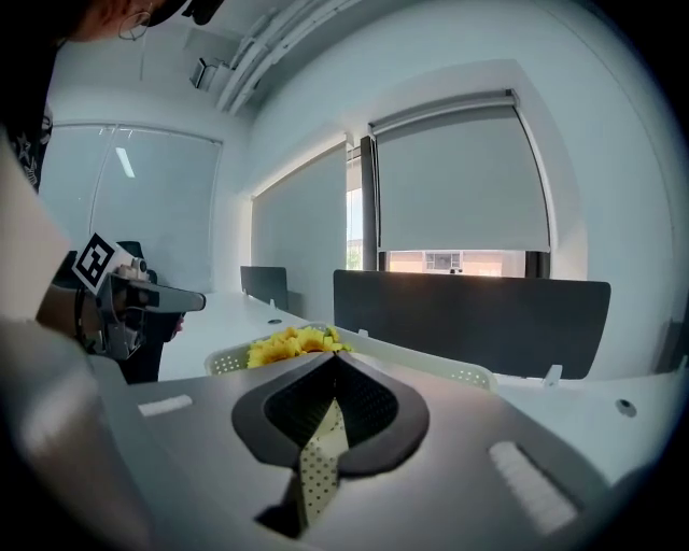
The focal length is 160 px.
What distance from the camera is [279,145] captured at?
0.956 metres

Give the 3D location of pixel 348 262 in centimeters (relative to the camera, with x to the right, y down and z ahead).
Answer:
(2.9, -5.6, 80.7)

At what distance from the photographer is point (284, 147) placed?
2.978 ft

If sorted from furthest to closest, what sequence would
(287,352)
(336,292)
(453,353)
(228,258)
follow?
(228,258)
(336,292)
(453,353)
(287,352)

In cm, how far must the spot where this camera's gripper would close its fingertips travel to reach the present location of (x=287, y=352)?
13.7

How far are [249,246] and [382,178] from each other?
1470 millimetres

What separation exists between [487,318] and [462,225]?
0.380 meters

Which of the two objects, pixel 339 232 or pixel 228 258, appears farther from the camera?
pixel 228 258

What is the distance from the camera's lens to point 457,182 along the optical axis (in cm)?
50.8

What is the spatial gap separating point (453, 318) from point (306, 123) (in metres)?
1.200

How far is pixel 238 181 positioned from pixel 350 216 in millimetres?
1472

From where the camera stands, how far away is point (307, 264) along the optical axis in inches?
38.61

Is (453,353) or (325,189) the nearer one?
(453,353)

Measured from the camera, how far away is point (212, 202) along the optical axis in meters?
1.269

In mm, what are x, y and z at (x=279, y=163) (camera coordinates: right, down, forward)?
(-451, -789, 997)

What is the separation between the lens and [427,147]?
554 millimetres

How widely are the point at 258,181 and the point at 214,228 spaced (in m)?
0.637

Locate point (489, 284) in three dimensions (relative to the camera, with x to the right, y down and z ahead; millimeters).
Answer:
(322, 25, 287)

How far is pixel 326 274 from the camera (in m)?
0.881

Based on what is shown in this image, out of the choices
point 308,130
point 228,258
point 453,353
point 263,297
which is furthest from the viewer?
point 228,258

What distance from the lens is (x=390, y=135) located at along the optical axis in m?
0.647

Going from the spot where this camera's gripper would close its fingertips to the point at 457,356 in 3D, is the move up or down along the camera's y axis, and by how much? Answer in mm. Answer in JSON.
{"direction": "down", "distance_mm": 158}

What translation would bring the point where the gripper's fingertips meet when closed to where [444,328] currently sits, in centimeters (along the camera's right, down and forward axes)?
(26.0, 8.5, 25.1)

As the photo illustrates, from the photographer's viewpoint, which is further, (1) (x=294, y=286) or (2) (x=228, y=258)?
(2) (x=228, y=258)

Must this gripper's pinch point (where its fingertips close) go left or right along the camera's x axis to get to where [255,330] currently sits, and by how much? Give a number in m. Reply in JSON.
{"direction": "left", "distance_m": 0.350}

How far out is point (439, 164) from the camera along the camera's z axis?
53.6 centimetres

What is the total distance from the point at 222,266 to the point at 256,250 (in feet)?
1.297
